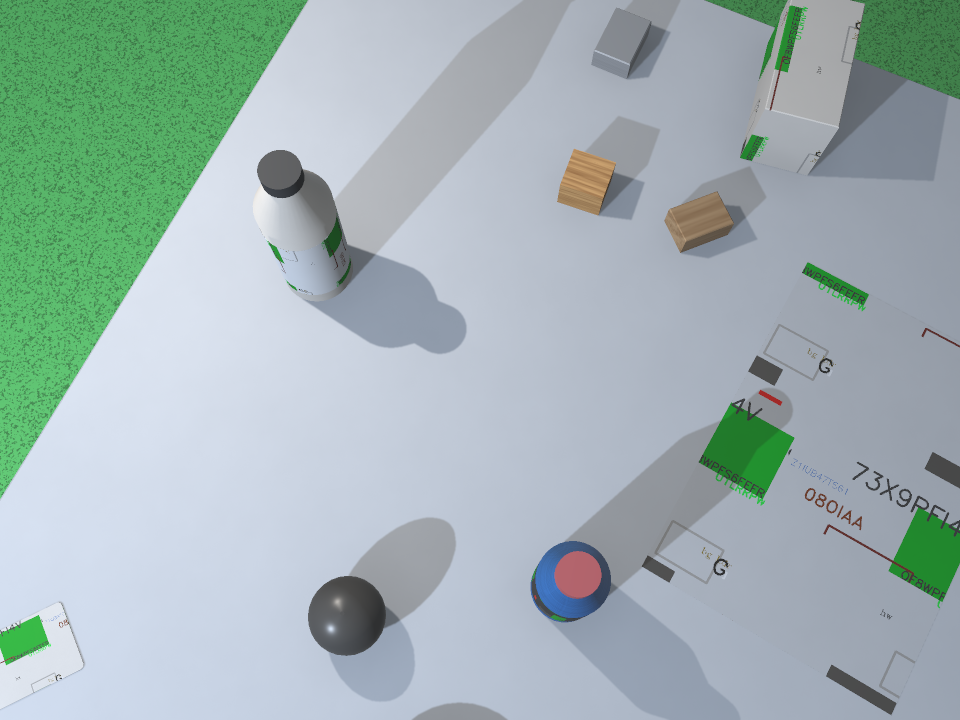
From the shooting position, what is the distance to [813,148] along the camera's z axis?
82.7 cm

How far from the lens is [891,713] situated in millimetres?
737

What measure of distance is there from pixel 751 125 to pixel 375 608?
0.509 m

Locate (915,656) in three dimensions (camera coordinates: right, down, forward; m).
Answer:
(0.328, 0.223, 0.749)

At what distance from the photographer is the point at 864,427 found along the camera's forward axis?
0.801 metres

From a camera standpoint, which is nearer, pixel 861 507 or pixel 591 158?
pixel 861 507

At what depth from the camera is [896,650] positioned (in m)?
0.750

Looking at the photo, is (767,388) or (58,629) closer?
(58,629)

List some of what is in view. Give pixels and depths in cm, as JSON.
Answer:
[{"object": "ball", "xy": [347, 615], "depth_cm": 70.2}, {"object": "bottle", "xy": [301, 227], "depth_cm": 70.8}]

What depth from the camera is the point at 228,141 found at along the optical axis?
876 millimetres

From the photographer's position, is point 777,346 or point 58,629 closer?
point 58,629

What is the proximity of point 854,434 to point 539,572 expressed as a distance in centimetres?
29.7

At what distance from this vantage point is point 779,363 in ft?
2.681

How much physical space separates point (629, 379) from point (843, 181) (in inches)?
10.44

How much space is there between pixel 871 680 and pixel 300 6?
4.529ft

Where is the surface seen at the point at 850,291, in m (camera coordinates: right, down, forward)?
(0.312, -0.058, 0.836)

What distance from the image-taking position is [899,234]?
852 mm

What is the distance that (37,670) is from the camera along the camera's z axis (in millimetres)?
743
